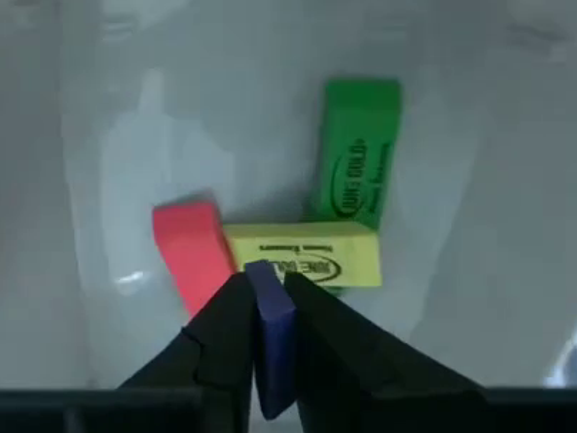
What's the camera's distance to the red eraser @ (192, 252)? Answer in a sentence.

The red eraser @ (192, 252) is at a depth of 15 centimetres.

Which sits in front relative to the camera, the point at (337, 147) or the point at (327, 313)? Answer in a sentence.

Out of the point at (337, 147) and the point at (327, 313), closest to the camera is the point at (327, 313).

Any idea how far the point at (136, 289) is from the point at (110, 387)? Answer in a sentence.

The vector from the point at (136, 289) to the point at (110, 387) has a length of 6 centimetres.

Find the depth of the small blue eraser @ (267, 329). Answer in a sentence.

From the viewpoint of this photo, the small blue eraser @ (267, 329) is 8 centimetres away.

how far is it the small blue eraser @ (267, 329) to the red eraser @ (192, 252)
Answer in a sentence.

As the crow flies, the small blue eraser @ (267, 329) to the red eraser @ (192, 252) is 7 centimetres.

